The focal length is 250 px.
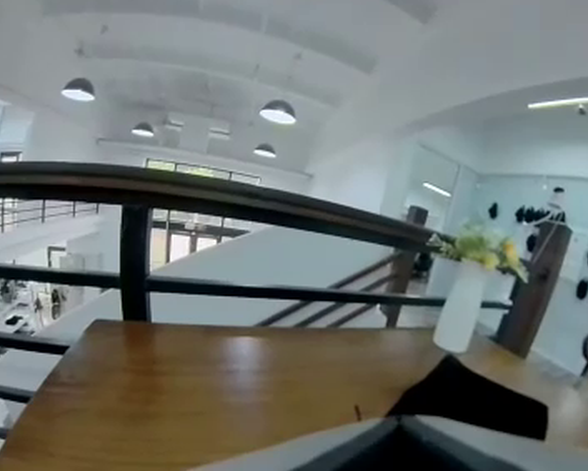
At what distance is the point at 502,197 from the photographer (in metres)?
2.977

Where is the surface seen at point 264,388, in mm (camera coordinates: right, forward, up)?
(-57, 341, -219)

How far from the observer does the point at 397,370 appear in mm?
401

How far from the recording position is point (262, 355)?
0.435 meters

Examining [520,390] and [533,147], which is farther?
[533,147]

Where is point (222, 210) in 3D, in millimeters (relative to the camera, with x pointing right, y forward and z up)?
(-153, 576, 55)

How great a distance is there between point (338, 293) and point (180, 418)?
491 millimetres

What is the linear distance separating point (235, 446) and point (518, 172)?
4.266 meters

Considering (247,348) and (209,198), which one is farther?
(209,198)

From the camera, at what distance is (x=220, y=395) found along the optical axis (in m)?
0.321

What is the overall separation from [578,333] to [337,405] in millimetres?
3691

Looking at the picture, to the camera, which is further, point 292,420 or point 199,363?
point 199,363

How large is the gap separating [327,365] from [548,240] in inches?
53.76

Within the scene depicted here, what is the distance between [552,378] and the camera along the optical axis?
0.326 meters

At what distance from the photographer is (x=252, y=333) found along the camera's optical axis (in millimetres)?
516

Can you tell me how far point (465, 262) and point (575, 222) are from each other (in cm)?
340.4

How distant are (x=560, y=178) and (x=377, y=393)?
13.012 ft

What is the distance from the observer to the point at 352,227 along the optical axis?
2.035 feet

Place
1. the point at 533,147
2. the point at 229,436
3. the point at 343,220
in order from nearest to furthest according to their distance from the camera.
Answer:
the point at 229,436
the point at 343,220
the point at 533,147

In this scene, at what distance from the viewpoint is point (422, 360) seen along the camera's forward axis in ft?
1.440

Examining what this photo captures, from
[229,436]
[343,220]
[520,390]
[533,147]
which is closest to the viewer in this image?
[229,436]

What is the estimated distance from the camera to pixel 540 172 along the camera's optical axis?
94.94 inches

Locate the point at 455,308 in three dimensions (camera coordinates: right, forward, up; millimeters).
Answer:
(377, 493, -167)
